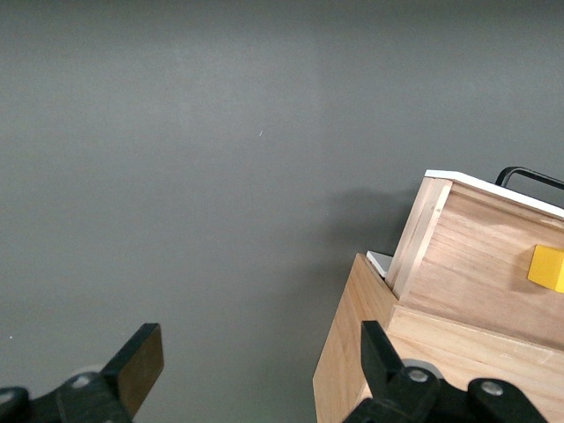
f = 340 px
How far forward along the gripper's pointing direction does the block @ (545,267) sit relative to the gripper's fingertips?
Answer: approx. 28 cm
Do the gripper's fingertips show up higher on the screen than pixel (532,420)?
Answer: yes
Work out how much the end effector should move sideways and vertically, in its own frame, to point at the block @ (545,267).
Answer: 35 cm right, 3 cm down
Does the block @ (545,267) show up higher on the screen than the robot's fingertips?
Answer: yes
